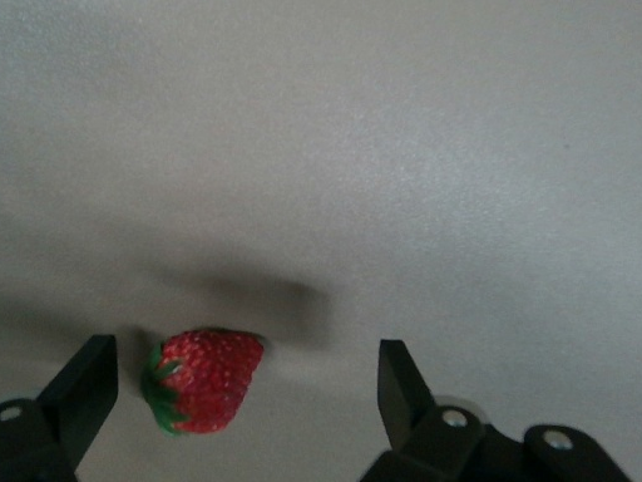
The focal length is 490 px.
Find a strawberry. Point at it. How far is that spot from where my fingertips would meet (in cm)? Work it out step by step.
Where the fingertips would meet: at (248, 370), depth ≈ 16.4 cm
Strawberry: at (197, 372), depth ≈ 14.8 cm
Forward = object depth − fingertip depth = 14.8 − 16.4 = -1.6 cm
Right of the fingertips ≈ -1.4 cm
Down from the fingertips ≈ -0.5 cm
Total distance = √(forward² + right² + down²) = √((-1.6)² + (-1.4)² + (-0.5)²) = 2.2 cm
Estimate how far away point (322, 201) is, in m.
0.17
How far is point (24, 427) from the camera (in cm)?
10.2
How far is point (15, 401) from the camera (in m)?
0.11
